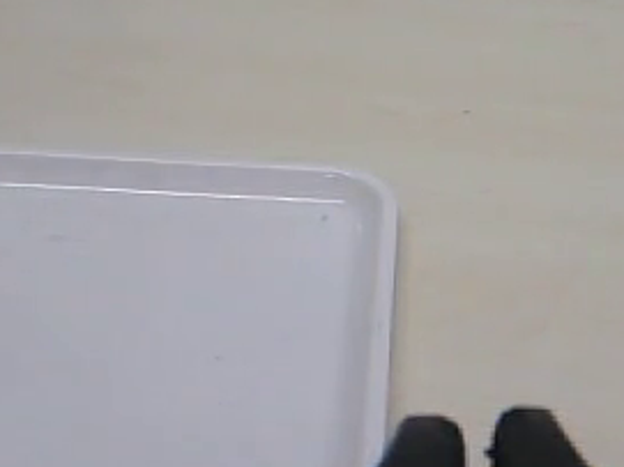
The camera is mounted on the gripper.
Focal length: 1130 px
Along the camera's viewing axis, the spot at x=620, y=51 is 64.2 centimeters out.
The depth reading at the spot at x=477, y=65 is 62.4 centimeters.
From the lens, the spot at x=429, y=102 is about 58.8 centimeters away.
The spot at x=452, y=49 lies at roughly 64.0 centimeters from the camera.
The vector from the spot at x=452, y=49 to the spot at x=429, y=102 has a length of 6.6 centimeters.
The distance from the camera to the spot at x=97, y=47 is 62.9 centimeters.
